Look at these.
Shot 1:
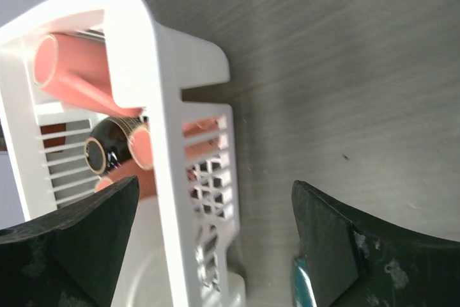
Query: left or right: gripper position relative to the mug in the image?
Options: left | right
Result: right
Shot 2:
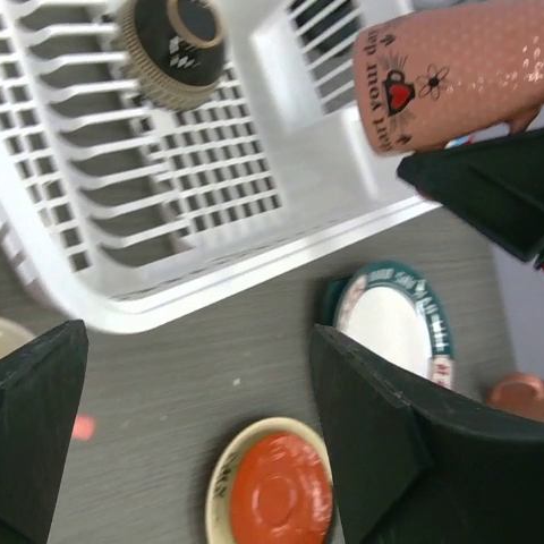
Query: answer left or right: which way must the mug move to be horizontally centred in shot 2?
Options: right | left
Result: left
